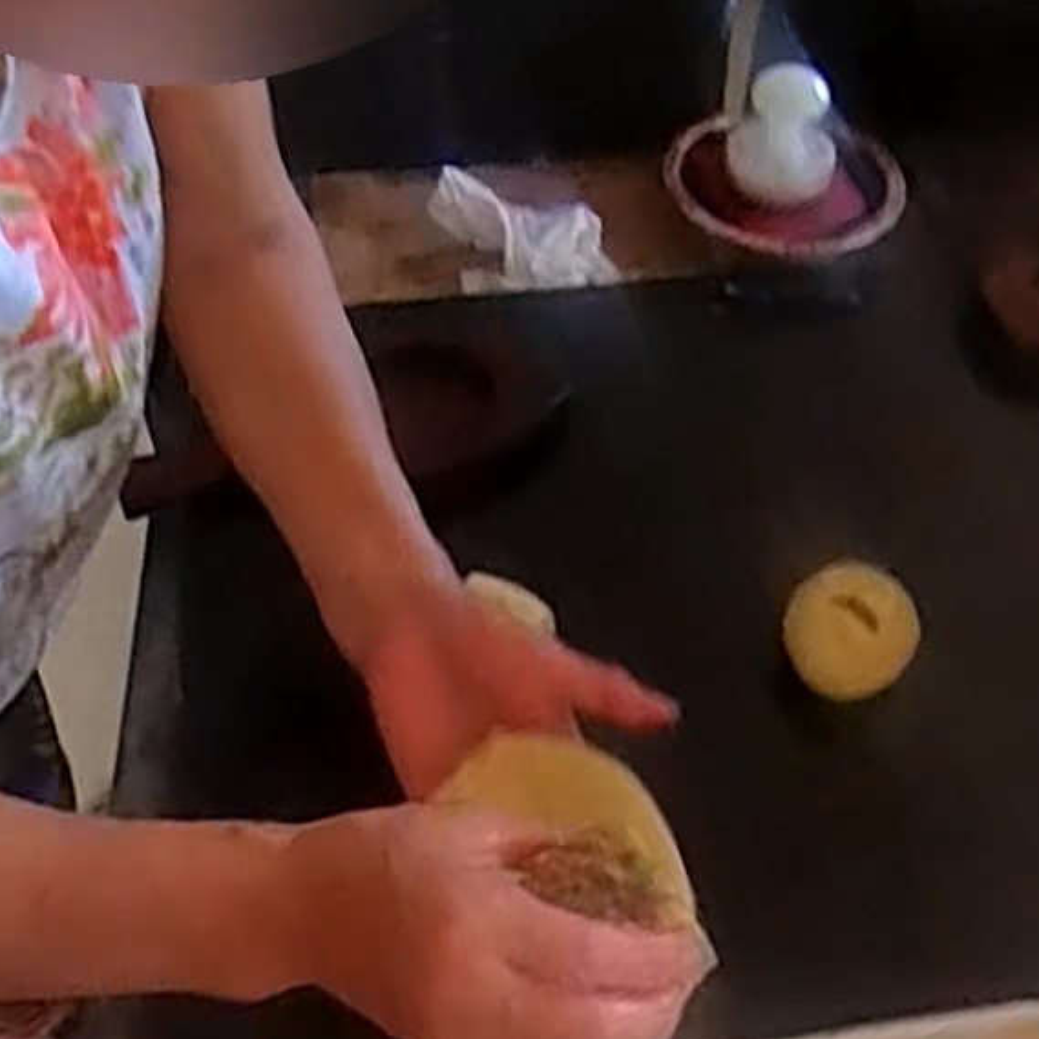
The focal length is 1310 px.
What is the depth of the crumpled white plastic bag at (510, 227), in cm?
100.9
